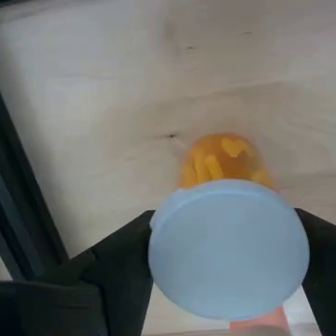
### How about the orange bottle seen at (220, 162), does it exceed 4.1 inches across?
No

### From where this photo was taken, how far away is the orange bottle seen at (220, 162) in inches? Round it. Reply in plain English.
The camera is 5 inches from the orange bottle seen at (220, 162).

